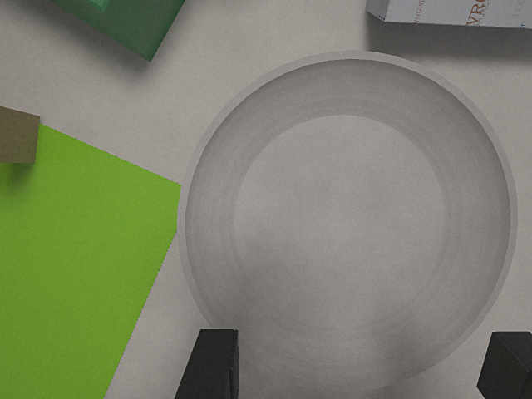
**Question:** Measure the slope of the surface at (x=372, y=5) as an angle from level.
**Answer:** 90°

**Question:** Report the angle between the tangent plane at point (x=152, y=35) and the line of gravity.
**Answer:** 0°

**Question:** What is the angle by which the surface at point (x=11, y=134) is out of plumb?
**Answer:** 0°

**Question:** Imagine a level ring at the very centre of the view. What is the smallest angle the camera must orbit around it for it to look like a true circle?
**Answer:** 6°

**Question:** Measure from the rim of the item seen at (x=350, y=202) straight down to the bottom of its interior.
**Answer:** 0.8in

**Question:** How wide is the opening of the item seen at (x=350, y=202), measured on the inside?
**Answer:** 6.6in

